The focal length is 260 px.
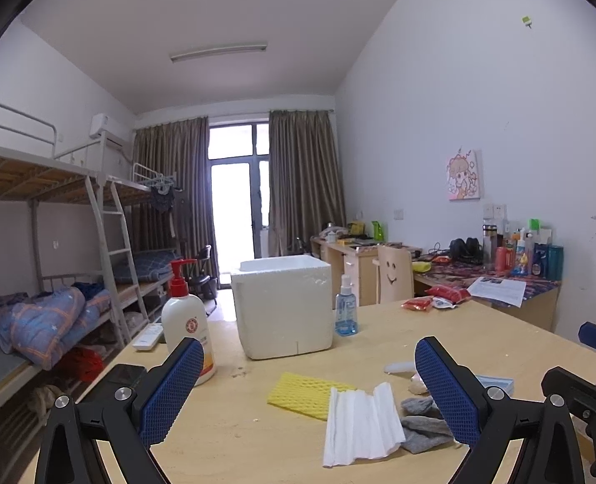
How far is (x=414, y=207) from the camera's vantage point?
192.4cm

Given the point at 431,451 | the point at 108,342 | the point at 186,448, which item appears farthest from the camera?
the point at 108,342

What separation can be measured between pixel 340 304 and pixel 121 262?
351.5 centimetres

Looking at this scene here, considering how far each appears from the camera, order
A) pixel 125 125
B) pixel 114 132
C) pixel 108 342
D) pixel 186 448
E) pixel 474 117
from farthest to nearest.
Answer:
pixel 125 125
pixel 114 132
pixel 108 342
pixel 474 117
pixel 186 448

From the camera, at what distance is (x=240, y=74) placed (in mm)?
2962

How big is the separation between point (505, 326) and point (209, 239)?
146.25 inches

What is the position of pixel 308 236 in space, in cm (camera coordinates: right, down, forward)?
(14.9, -7.9, 377.2)

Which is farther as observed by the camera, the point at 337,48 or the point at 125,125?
the point at 125,125

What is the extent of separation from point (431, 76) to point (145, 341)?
7.036 ft

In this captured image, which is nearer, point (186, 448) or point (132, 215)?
point (186, 448)

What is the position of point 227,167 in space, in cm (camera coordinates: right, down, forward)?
(-110.8, -116.7, 379.5)

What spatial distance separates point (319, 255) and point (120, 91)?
375.8cm

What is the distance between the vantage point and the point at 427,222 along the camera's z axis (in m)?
1.765

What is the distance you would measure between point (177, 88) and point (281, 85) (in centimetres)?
155.4

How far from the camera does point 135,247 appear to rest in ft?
11.397

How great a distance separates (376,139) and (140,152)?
3.487 meters

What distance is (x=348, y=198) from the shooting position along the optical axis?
3.610 m

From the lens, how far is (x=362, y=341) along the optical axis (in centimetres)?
46.8

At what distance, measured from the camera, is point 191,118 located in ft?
11.534

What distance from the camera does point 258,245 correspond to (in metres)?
3.878

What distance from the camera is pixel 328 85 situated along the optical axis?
3.416 m

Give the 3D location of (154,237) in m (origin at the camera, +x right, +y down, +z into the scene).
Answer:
(-2.216, -0.116, 3.515)

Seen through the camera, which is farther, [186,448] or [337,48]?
[337,48]
